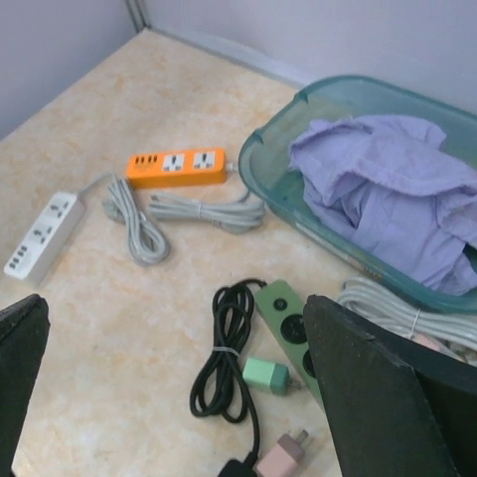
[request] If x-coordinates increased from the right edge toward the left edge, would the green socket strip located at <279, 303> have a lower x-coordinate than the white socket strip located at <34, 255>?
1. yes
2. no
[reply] 1
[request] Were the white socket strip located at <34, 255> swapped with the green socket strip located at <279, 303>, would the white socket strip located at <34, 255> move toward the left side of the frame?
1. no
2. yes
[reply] 1
